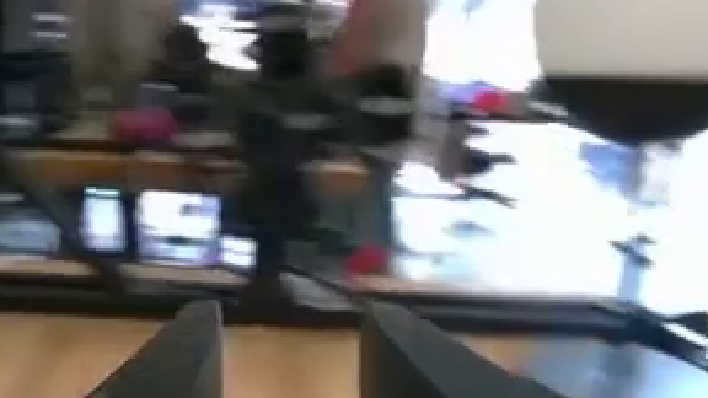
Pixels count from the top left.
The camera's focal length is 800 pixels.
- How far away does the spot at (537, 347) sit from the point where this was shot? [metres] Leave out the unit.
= 0.707
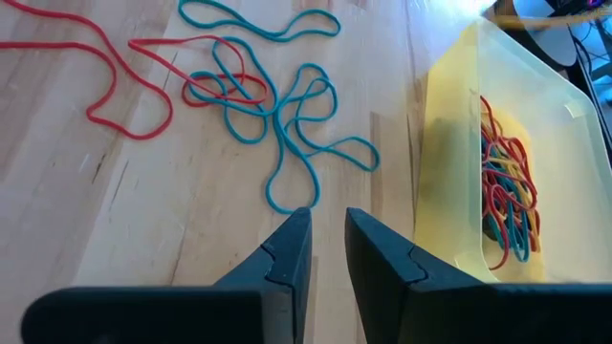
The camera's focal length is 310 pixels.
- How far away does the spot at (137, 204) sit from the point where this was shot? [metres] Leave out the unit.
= 0.176
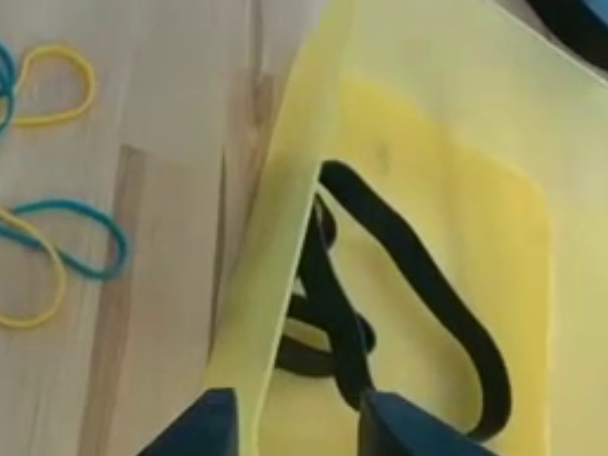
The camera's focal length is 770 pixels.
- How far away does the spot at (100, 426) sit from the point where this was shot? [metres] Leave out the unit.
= 0.246
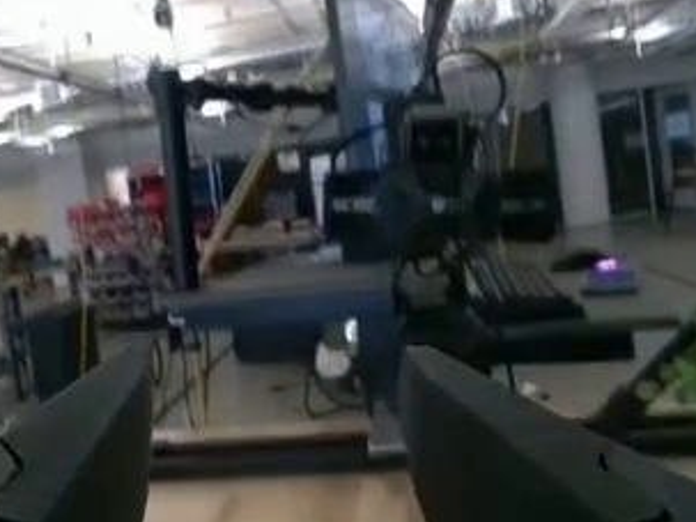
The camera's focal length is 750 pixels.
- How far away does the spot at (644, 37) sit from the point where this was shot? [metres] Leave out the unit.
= 4.588
